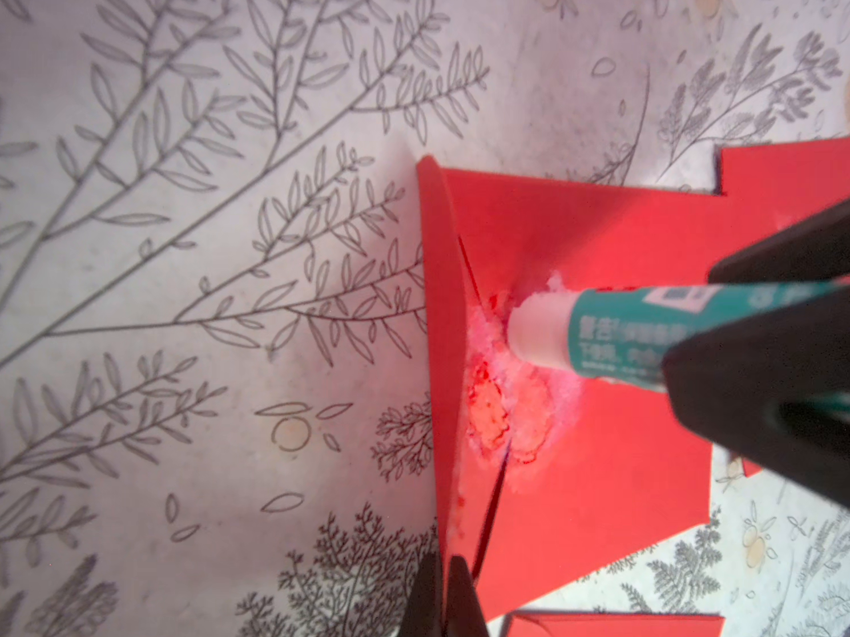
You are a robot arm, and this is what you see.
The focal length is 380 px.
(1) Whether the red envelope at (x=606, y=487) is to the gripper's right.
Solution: Yes
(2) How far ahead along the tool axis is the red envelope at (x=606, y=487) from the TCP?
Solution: 2.3 cm.
